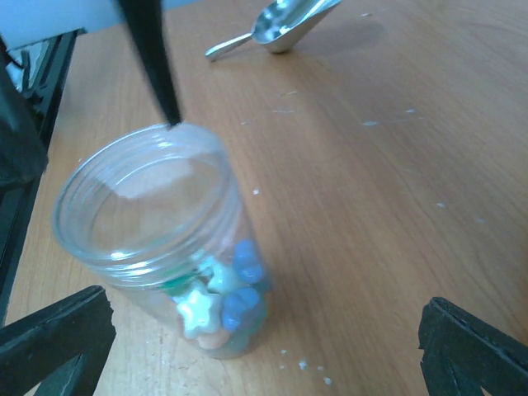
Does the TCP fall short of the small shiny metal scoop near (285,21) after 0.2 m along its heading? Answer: Yes
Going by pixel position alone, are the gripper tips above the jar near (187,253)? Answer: No
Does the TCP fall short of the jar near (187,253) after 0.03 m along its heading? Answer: No
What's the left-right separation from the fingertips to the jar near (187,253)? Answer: Left: 0.027 m
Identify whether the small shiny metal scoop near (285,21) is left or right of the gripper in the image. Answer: Right
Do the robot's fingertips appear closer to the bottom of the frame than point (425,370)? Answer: No
